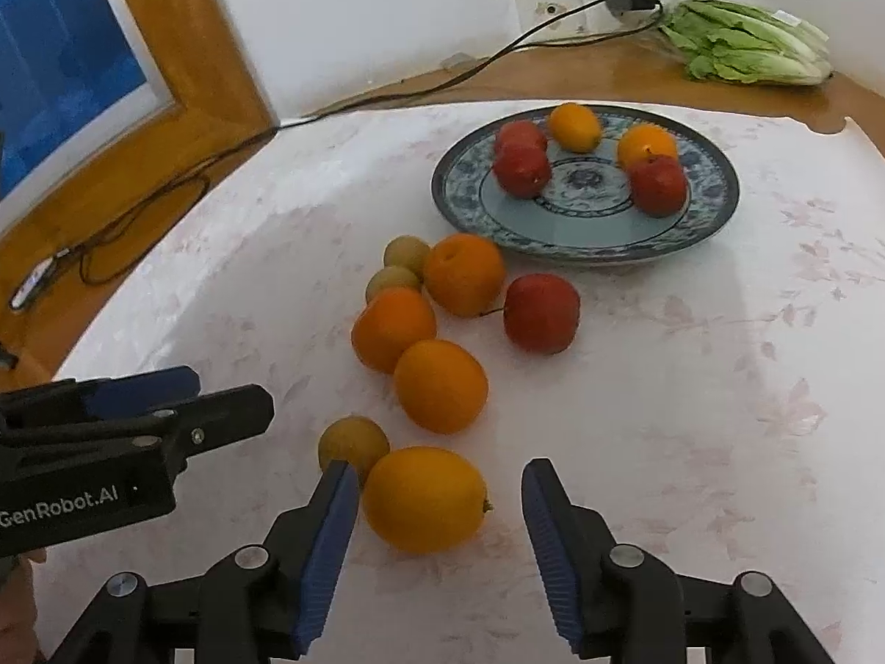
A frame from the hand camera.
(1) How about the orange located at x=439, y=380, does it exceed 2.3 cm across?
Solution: Yes.
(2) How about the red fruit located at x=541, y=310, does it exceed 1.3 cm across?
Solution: Yes.
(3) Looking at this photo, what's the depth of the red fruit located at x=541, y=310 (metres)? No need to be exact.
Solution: It's 0.16 m away.
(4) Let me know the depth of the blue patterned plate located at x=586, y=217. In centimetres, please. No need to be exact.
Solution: Somewhere near 22 cm.
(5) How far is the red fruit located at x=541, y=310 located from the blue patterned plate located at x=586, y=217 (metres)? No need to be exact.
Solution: roughly 0.09 m
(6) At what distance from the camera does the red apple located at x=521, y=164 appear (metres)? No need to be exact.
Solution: Roughly 0.22 m from the viewpoint.
